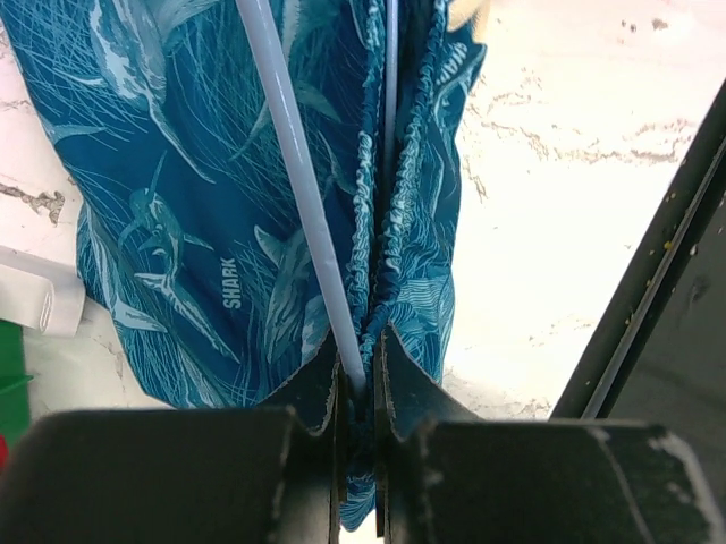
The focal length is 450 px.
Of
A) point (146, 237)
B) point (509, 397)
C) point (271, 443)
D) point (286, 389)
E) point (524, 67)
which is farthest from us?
point (509, 397)

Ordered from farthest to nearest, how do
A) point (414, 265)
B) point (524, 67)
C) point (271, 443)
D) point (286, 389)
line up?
point (524, 67) > point (414, 265) > point (286, 389) > point (271, 443)

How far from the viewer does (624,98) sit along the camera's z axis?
0.244 m

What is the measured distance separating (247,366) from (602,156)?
223 millimetres

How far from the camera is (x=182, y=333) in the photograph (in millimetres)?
214

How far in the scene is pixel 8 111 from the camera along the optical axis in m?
0.239

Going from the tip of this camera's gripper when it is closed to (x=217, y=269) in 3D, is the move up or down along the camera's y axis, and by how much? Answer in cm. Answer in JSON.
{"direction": "up", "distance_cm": 2.1}

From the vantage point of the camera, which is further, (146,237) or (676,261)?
(676,261)

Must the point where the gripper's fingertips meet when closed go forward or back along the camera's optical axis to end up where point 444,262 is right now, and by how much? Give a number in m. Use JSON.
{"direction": "forward", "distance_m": 0.030}

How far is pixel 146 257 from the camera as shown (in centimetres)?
21.0

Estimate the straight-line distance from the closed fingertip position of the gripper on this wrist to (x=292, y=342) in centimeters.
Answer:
7.3

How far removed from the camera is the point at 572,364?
0.856ft

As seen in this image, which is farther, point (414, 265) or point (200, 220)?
point (200, 220)

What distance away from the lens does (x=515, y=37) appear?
239 mm

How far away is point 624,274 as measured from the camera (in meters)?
0.256

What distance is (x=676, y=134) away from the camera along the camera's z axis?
24.7cm

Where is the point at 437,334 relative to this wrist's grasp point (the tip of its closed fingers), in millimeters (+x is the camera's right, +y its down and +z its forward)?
(28, 6, 27)

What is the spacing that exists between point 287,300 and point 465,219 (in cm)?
10.9

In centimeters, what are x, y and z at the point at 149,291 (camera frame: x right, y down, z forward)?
(-10.6, 0.9, 21.2)

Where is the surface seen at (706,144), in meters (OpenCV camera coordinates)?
(0.190, -0.073, 0.249)

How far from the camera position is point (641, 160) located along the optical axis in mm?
248

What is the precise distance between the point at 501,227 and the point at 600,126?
0.255 feet

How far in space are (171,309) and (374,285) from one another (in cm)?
12.3

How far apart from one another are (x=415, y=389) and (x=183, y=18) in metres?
0.193

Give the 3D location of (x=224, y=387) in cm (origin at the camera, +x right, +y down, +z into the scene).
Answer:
(-7.2, 5.6, 21.9)

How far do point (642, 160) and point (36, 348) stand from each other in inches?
14.22

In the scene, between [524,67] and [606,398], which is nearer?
[524,67]
